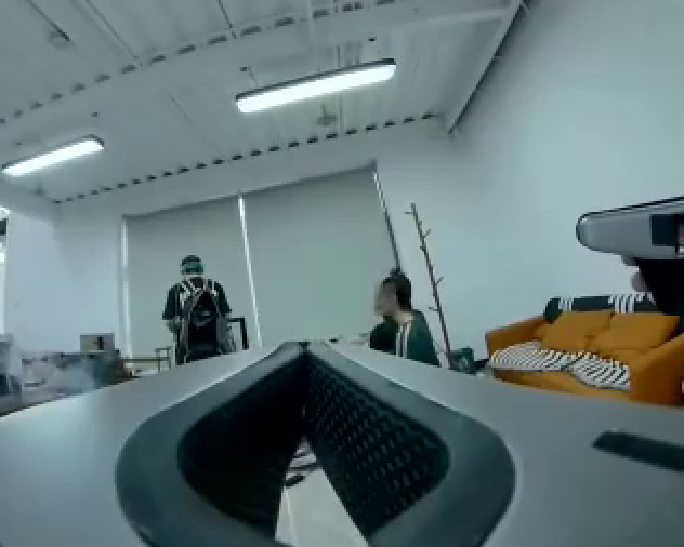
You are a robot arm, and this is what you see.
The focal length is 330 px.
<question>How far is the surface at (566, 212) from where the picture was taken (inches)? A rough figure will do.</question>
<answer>It's roughly 87 in from the lens.</answer>
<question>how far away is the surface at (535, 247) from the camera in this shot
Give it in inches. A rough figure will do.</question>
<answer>Roughly 106 in.</answer>
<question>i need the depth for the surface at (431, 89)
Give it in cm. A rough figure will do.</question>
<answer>The depth is 286 cm.</answer>
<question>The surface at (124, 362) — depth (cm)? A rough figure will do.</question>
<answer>Somewhere near 331 cm.</answer>
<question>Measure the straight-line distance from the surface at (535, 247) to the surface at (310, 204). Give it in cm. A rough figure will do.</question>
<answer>Just about 236 cm.</answer>
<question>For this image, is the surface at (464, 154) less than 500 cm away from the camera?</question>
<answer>Yes.</answer>
